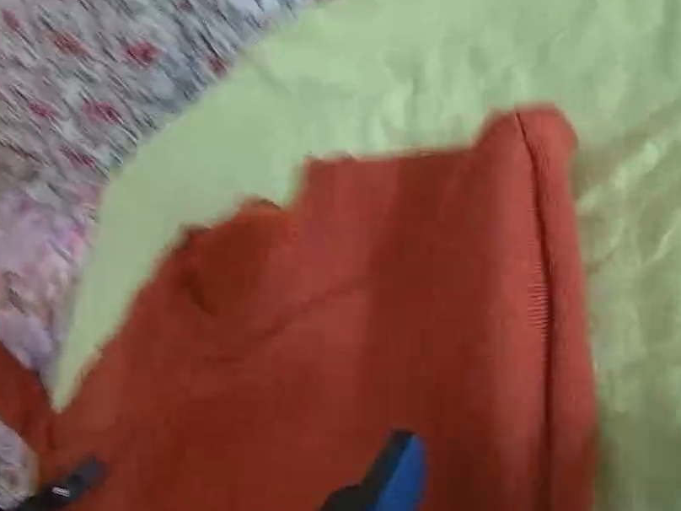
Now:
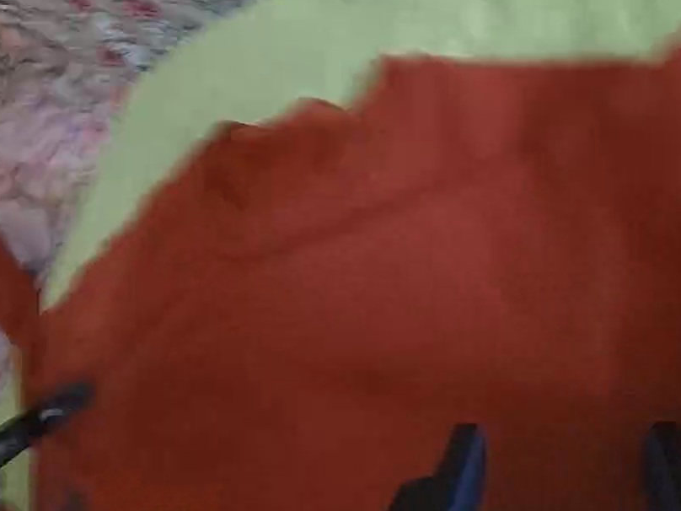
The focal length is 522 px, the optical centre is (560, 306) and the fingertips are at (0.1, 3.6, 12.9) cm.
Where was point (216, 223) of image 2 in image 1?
[188, 323]
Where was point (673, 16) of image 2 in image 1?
[568, 69]
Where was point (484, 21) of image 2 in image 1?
[401, 97]
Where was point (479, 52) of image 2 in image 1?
[398, 132]
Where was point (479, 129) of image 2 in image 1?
[393, 216]
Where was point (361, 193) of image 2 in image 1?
[305, 286]
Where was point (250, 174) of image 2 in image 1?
[211, 274]
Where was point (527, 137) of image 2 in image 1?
[431, 218]
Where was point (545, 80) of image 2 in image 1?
[437, 164]
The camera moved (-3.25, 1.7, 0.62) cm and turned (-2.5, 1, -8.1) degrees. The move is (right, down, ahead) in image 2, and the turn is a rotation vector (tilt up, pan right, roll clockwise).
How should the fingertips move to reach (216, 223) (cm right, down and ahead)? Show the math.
In image 1: (188, 323)
Lens distortion: too large to triangulate
Depth ≈ 23.8 cm
Right of the camera ≈ -18.9 cm
Down from the camera ≈ -4.5 cm
Offset = (right, down, depth) - fingertips = (-18.9, -4.5, 23.8) - (0.1, 3.6, 12.9) = (-19.0, -8.1, 10.9) cm
Would closing now pinch that exact spot? no
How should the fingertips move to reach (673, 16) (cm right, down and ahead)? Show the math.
In image 1: (568, 69)
Lens distortion: too large to triangulate
Depth ≈ 18.9 cm
Right of the camera ≈ 4.7 cm
Down from the camera ≈ -12.1 cm
Offset = (right, down, depth) - fingertips = (4.7, -12.1, 18.9) - (0.1, 3.6, 12.9) = (4.6, -15.7, 6.0) cm
Would closing now pinch that exact spot? no
